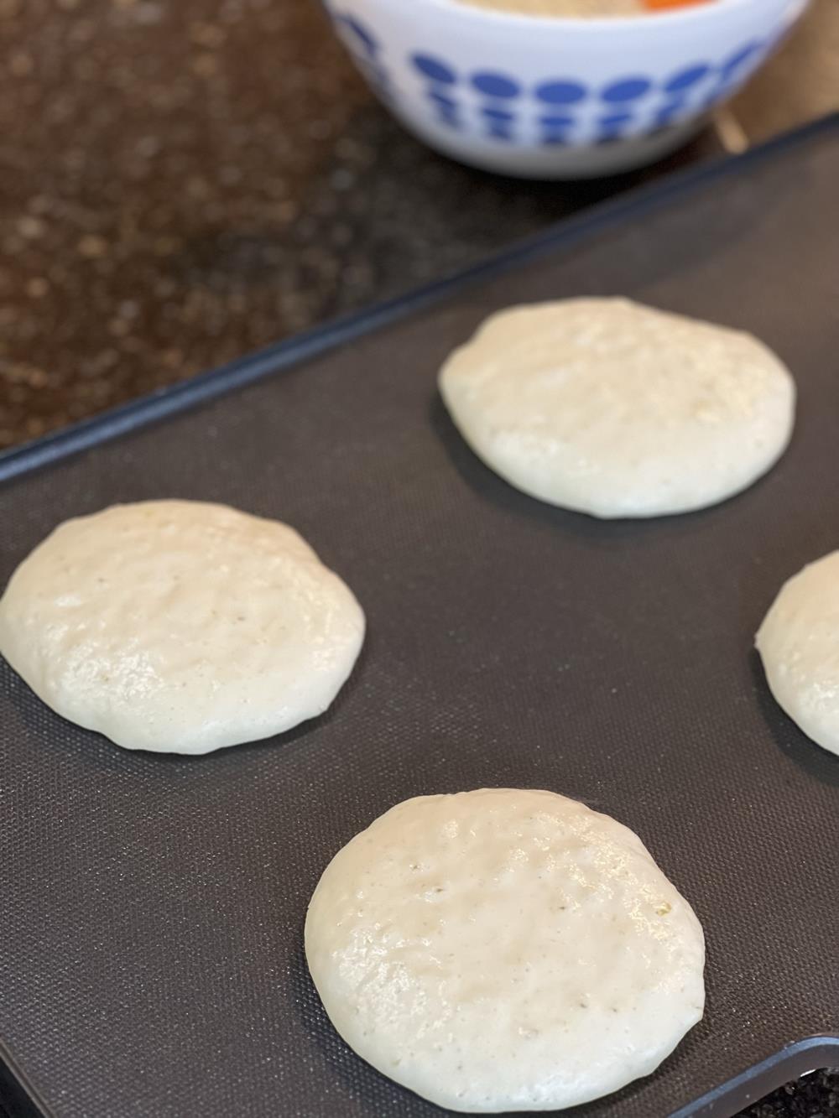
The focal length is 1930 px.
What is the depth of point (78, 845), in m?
0.524
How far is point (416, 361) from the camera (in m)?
0.629
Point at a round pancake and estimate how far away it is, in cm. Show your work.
Position in the image: (503, 949)
Edge pixels: (309, 916), (701, 986)
Apparent size = sqrt((701 - 309)^2 + (986 - 916)^2) = 398 px
Real size ≈ 10.3 cm
Distance = focal length * real size / apparent size = 1930 * 10.3 / 398 = 49.9 cm
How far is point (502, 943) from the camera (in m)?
0.497
